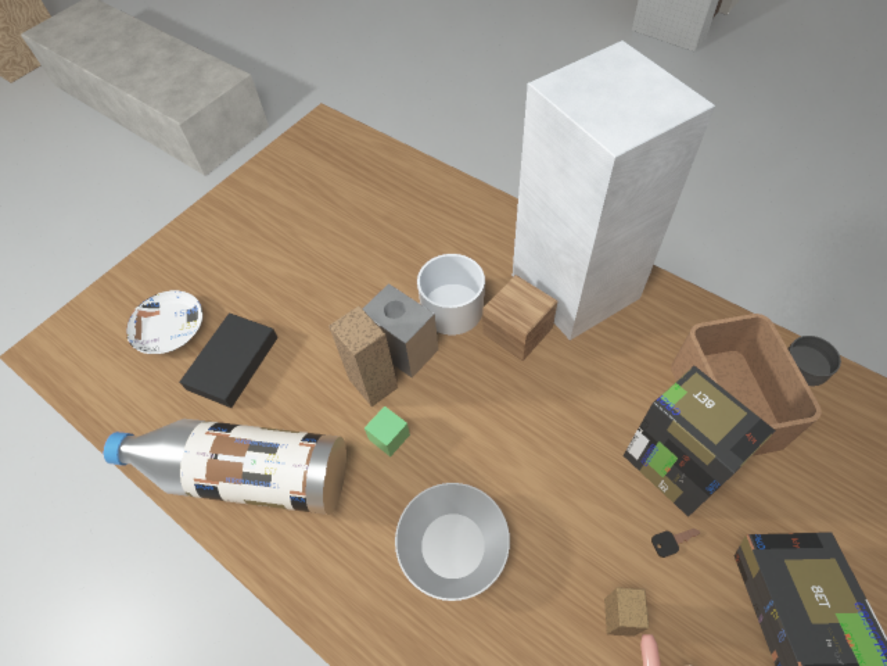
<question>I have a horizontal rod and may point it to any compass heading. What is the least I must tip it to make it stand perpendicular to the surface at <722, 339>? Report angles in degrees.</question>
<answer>0°</answer>
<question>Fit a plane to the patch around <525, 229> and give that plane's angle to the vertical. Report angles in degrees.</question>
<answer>0°</answer>
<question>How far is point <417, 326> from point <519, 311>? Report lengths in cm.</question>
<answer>10.4 centimeters</answer>
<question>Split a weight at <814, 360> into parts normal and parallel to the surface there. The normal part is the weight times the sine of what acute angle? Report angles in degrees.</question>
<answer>89°</answer>
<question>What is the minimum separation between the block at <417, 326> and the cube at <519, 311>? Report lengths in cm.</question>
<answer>5.1 centimeters</answer>
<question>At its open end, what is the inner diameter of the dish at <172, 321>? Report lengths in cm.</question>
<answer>8.1 centimeters</answer>
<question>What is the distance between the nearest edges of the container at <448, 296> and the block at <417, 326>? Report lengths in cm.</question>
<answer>1.6 centimeters</answer>
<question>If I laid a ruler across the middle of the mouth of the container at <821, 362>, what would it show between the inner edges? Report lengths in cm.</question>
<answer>4.4 centimeters</answer>
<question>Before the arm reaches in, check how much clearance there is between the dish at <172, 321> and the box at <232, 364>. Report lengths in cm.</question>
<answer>2.4 centimeters</answer>
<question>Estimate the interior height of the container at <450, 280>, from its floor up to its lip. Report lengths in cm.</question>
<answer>5.0 centimeters</answer>
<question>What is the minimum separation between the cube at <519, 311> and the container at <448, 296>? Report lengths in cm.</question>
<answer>1.3 centimeters</answer>
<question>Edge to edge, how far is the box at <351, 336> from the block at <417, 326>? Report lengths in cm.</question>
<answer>1.0 centimeters</answer>
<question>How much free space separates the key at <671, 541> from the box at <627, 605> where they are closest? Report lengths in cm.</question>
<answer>4.7 centimeters</answer>
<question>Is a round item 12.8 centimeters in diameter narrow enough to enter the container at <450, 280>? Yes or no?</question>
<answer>no</answer>
